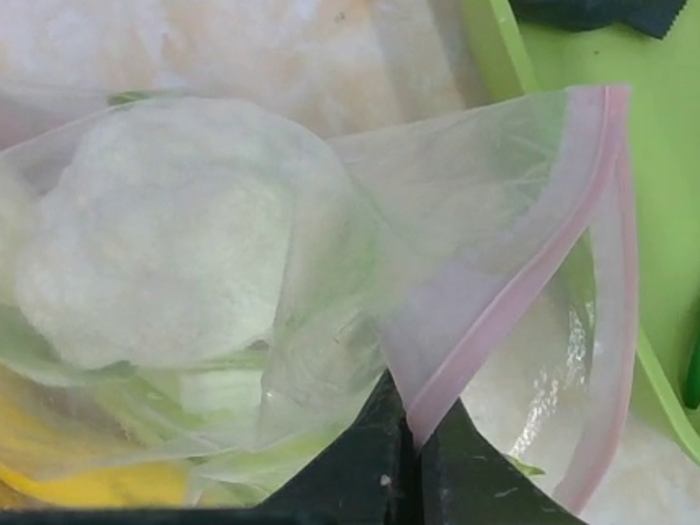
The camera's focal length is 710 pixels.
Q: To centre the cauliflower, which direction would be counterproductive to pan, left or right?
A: right
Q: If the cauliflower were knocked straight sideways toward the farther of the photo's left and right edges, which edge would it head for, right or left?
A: right
